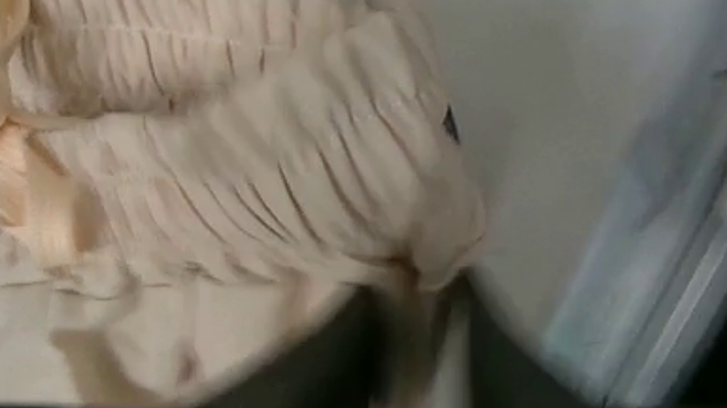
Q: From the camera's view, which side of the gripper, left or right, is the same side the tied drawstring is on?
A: Left.
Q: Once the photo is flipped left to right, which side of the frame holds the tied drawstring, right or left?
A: Right.
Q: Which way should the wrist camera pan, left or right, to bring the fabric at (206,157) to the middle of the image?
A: Left.
